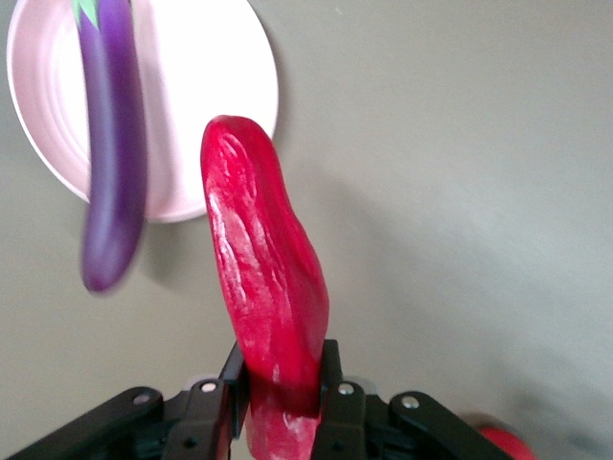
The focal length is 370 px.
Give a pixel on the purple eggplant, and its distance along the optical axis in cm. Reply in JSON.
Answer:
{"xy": [113, 144], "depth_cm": 25.4}

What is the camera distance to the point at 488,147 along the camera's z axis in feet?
1.004

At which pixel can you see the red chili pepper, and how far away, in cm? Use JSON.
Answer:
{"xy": [268, 297], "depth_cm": 12.0}

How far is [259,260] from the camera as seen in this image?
11.8 centimetres

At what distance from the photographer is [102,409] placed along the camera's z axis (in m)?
0.104

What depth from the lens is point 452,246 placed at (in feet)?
1.077

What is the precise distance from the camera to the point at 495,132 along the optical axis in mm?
303

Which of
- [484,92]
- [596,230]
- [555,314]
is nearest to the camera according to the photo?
[484,92]

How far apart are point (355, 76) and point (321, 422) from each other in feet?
0.869

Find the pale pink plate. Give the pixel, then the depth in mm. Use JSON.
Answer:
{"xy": [207, 86], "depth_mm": 288}

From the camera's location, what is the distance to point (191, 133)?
0.974 feet

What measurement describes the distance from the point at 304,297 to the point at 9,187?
32.7 centimetres

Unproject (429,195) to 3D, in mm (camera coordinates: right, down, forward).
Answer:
(103, -33, 317)

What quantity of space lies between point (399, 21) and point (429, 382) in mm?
325

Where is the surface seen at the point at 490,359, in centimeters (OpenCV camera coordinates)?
(17.6, 12.2, 35.8)

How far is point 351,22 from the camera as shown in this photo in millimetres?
282

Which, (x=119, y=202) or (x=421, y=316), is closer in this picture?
(x=119, y=202)

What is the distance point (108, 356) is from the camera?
0.359 m

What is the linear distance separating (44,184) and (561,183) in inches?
17.42
